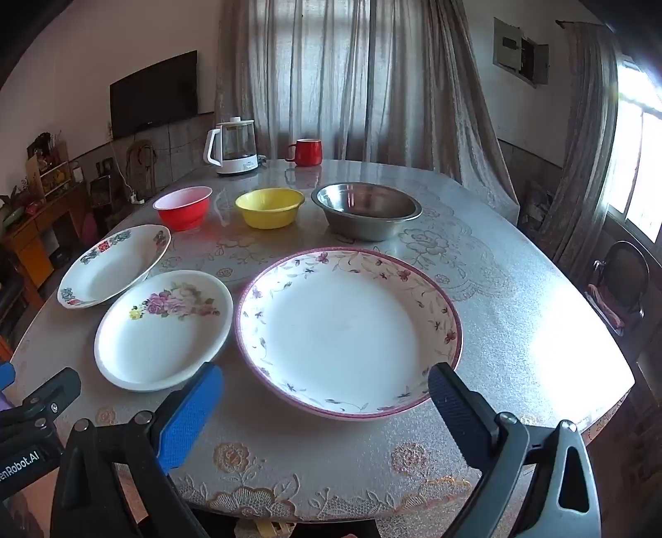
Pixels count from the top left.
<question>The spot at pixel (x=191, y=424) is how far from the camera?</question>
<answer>about 70 mm</answer>
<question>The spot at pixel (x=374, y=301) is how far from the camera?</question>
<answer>about 265 mm</answer>
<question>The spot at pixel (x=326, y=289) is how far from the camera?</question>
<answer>about 278 mm</answer>
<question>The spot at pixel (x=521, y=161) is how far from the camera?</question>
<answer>about 1741 mm</answer>
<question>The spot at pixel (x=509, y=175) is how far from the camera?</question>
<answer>about 1858 mm</answer>
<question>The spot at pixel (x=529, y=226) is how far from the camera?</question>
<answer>about 1859 mm</answer>
